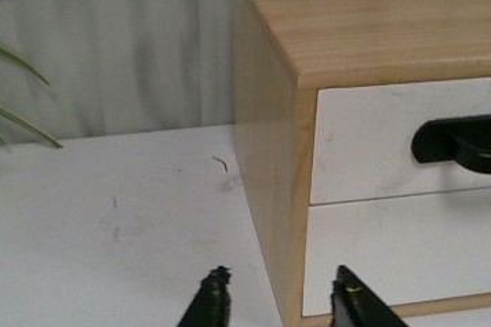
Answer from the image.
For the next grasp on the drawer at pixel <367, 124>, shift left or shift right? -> right
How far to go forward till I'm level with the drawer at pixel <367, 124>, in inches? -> 8.0in
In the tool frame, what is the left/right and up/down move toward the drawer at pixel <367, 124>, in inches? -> right: 3.1in, down: 3.0in
